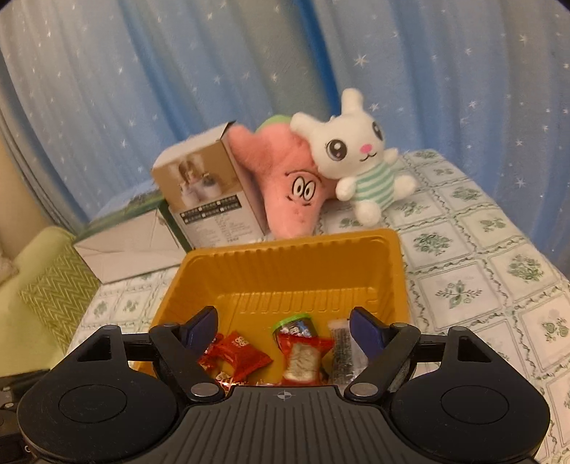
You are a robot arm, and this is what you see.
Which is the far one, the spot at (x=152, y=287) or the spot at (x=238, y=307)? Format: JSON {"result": "spot at (x=152, y=287)"}
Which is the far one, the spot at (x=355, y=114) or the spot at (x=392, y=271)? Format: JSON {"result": "spot at (x=355, y=114)"}
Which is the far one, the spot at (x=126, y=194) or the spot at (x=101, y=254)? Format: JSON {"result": "spot at (x=126, y=194)"}
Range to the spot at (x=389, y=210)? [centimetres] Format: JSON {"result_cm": 39.7}
